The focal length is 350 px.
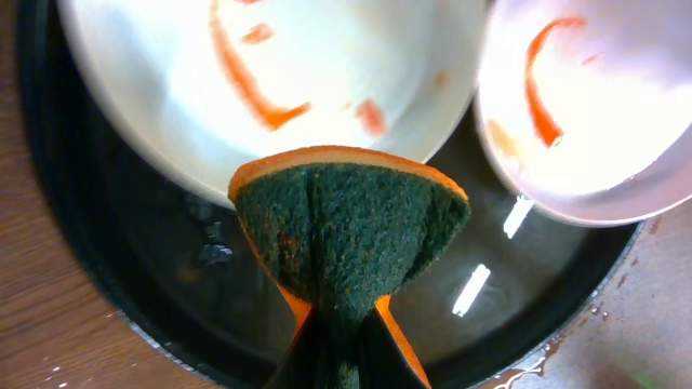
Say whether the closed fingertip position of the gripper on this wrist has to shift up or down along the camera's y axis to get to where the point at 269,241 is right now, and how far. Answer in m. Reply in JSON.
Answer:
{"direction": "up", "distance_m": 0.024}

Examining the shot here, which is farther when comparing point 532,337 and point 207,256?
point 532,337

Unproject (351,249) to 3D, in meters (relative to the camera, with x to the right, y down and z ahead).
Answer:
(0.001, 0.011, 0.075)

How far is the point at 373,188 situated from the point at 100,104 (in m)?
0.15

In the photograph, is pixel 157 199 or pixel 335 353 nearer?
pixel 335 353

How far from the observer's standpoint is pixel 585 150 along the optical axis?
225 millimetres

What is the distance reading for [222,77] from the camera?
0.560 ft

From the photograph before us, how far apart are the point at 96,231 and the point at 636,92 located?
315 mm

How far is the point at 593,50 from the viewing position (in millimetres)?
207

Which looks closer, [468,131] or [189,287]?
[189,287]

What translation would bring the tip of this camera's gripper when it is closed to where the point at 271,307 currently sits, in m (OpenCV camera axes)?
(-0.044, 0.033, 0.114)

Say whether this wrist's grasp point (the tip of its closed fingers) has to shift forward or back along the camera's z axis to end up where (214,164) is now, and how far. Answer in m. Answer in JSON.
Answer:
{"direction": "forward", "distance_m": 0.073}

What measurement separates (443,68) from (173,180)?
155 millimetres

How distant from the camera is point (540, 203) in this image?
0.21 m

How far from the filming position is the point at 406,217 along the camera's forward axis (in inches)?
3.04

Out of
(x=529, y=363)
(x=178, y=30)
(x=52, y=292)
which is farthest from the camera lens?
(x=529, y=363)

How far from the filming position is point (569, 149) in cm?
22.4

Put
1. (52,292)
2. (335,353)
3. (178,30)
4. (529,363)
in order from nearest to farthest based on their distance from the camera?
(335,353) → (178,30) → (52,292) → (529,363)

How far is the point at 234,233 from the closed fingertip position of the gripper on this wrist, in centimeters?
11.7

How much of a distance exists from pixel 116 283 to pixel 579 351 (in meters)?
0.34

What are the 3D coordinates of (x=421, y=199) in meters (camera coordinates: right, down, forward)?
(0.016, 0.001, 0.078)

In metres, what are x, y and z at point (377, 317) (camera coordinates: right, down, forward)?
(0.007, 0.028, 0.081)

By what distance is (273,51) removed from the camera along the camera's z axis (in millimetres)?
174

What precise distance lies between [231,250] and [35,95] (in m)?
0.11

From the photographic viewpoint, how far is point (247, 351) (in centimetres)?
20.8

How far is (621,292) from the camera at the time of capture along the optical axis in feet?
0.94
